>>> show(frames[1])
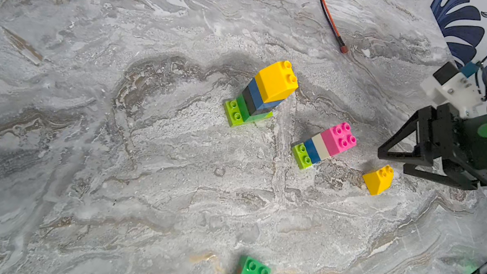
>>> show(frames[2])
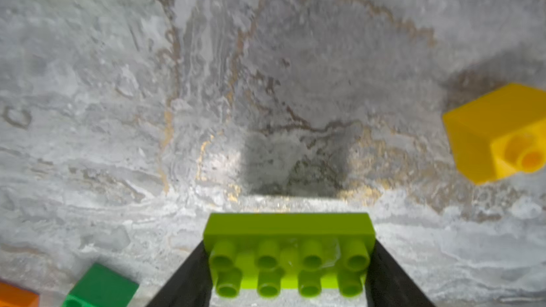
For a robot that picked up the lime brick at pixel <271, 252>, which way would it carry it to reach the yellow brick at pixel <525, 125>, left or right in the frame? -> right
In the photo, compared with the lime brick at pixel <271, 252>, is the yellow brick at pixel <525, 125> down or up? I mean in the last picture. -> up
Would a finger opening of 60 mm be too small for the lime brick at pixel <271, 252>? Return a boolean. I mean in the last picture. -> False
